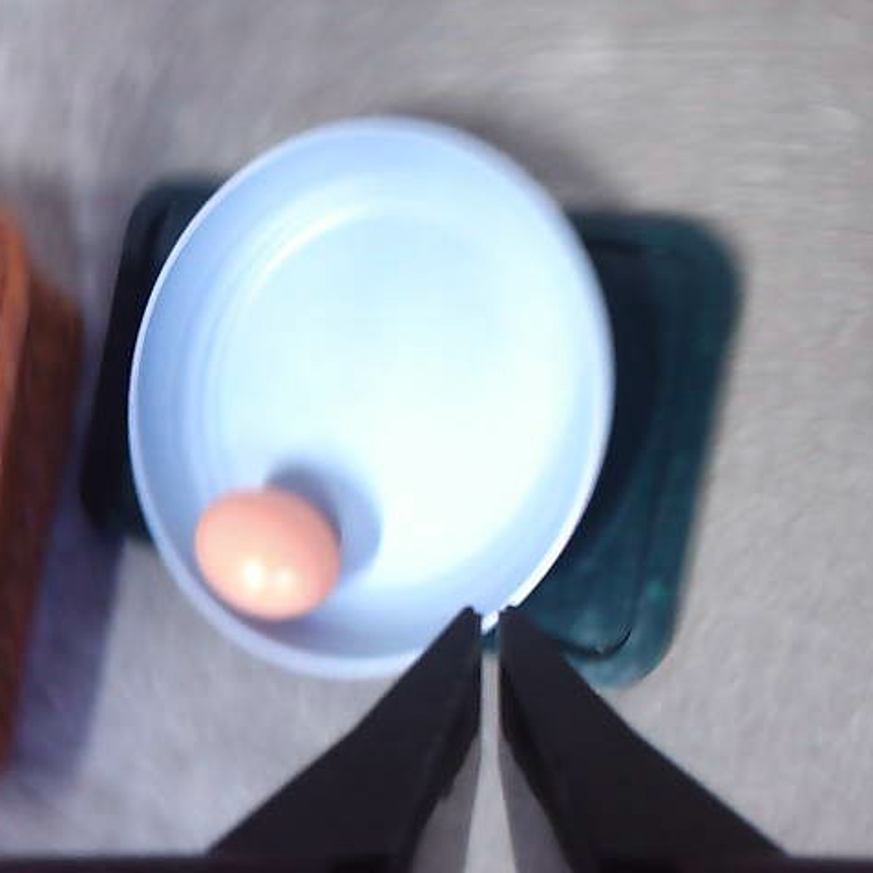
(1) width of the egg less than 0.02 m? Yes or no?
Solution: no
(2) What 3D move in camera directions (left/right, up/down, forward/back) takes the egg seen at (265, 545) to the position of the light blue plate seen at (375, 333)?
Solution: right 0.034 m, up 0.078 m and forward 0.031 m
